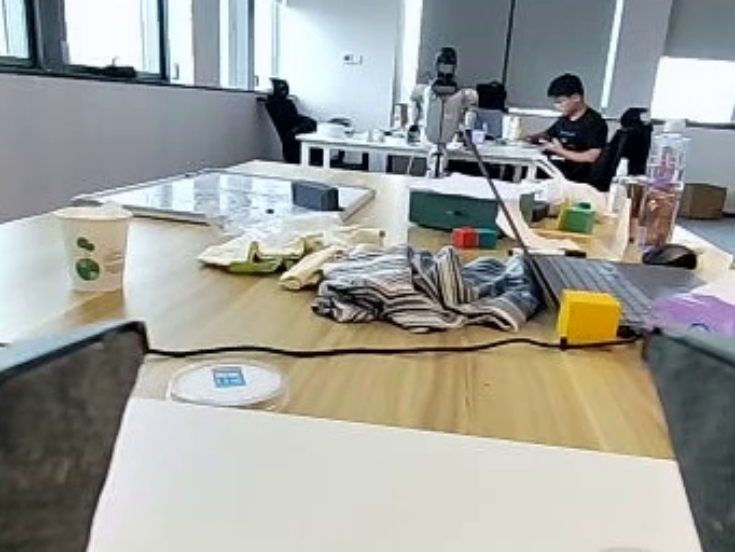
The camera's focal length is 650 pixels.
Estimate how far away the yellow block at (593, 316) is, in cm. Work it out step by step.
True size ≈ 5.8 cm
Endpoints: (559, 316), (619, 316)
Apparent size = 619 - 559 = 60 px
Depth = focal length * true size / apparent size = 650 * 5.8 / 60 = 62.8 cm
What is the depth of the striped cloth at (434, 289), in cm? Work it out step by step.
True size ≈ 25.0 cm
Endpoints: (320, 284), (538, 295)
Apparent size = sqrt((538 - 320)^2 + (295 - 284)^2) = 218 px
Depth = focal length * true size / apparent size = 650 * 25.0 / 218 = 74.5 cm
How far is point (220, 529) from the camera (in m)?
0.32
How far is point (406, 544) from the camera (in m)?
0.32
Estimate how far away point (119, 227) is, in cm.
69.8
